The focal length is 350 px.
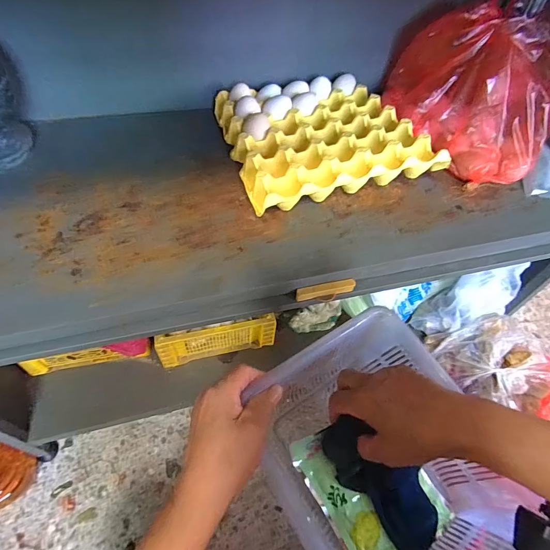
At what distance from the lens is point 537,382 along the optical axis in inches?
24.38

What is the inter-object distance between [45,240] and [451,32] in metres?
0.662

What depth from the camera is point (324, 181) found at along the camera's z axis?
0.481m

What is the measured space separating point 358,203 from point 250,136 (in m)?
0.191

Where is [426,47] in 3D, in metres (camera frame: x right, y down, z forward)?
(0.253, -0.379, 0.575)

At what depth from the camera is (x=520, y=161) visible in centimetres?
53.5

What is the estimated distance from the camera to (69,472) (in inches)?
25.49

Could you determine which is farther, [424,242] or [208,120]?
[208,120]

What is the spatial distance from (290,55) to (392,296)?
1.674 feet

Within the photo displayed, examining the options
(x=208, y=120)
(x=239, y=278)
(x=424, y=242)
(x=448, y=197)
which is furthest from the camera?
(x=208, y=120)

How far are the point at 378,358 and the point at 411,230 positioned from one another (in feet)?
0.640

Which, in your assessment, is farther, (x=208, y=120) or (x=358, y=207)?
(x=208, y=120)

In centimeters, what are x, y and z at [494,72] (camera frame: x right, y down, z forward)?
(31.9, -29.3, 50.0)

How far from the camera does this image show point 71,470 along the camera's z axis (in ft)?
2.134

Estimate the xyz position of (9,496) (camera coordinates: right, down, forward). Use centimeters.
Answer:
(-47.5, 39.7, 61.8)

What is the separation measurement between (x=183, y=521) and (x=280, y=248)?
0.300 metres

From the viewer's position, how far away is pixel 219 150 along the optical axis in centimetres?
58.9

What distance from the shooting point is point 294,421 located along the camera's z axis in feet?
1.245

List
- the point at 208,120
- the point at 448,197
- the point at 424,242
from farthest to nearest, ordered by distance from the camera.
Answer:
the point at 208,120, the point at 448,197, the point at 424,242

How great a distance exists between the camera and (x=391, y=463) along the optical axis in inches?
11.17

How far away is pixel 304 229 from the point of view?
469 mm

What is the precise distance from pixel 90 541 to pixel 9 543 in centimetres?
13.1
